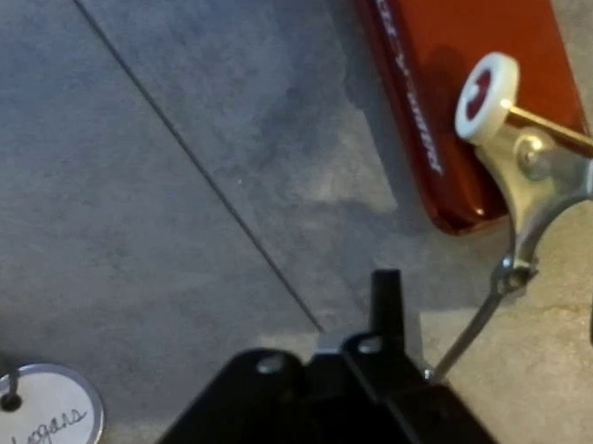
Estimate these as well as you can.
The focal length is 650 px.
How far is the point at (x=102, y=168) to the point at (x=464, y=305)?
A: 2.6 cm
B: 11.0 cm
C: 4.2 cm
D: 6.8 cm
B
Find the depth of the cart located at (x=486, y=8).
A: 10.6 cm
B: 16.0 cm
B
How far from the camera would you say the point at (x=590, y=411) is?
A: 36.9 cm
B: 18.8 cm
B
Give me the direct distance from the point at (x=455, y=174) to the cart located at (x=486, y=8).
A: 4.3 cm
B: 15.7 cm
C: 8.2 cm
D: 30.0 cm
A
